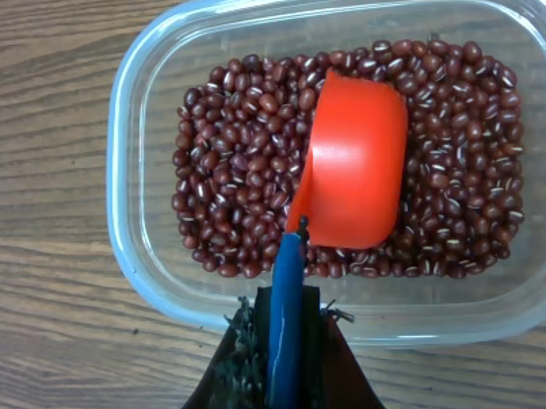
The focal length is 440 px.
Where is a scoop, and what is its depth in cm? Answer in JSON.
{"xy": [348, 190], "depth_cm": 13.3}
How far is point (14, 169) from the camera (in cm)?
26.2
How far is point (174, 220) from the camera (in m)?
0.175
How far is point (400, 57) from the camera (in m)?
0.166
